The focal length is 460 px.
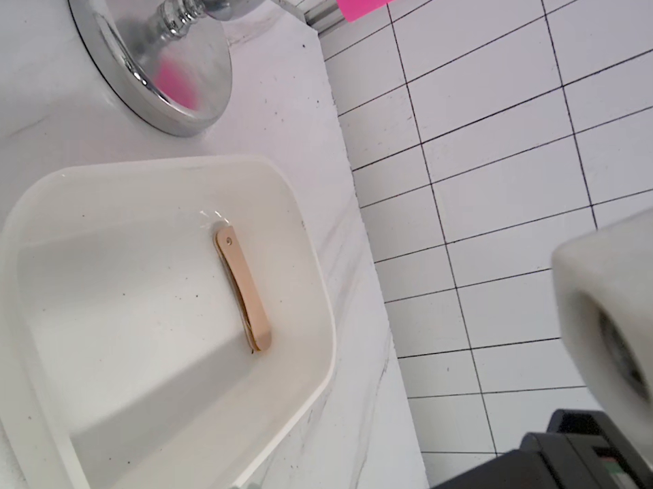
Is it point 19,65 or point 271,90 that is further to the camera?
point 271,90

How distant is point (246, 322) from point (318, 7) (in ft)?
1.571

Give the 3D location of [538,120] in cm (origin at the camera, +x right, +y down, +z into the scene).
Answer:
(24.9, -13.9, 64.0)

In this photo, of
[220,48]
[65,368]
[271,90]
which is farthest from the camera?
[271,90]

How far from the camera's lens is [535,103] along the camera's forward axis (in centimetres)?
64.2

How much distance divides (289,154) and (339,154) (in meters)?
0.144

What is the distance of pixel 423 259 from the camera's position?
2.281 feet

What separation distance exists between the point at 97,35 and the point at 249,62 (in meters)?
0.225

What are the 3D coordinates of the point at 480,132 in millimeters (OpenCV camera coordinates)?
(191, -132, 665)

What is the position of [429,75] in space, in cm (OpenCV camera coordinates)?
(13.0, -21.1, 68.6)

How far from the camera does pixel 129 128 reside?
30.9cm

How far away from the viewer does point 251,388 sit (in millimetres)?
345

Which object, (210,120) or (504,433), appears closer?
(210,120)

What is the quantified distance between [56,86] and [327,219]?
36.6 cm

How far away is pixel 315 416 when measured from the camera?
44.6cm

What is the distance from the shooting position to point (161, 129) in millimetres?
336

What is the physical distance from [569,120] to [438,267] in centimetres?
22.1

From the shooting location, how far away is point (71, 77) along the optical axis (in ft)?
0.898

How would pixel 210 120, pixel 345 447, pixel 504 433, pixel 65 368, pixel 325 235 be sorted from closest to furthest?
pixel 65 368 < pixel 210 120 < pixel 345 447 < pixel 325 235 < pixel 504 433

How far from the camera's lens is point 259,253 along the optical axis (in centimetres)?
37.9

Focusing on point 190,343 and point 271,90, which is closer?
point 190,343

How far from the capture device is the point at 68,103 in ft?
0.873

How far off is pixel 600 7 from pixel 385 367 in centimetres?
46.7
